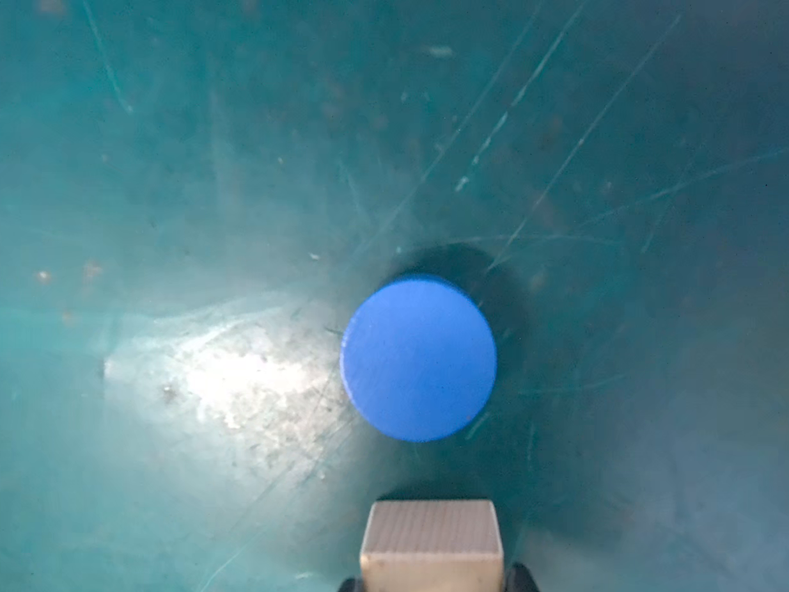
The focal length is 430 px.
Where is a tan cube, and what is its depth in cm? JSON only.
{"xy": [433, 550], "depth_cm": 8.5}
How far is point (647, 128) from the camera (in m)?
0.085
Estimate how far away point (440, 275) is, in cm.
9.3
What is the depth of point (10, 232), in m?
0.096
